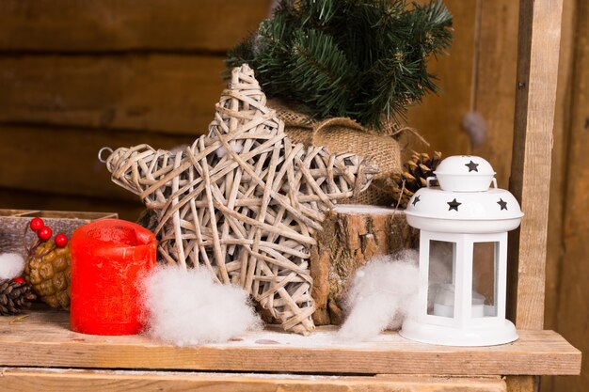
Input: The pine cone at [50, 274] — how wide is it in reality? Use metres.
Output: 0.039
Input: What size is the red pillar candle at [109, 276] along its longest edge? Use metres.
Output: 0.091
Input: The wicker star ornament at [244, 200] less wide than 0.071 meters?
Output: no
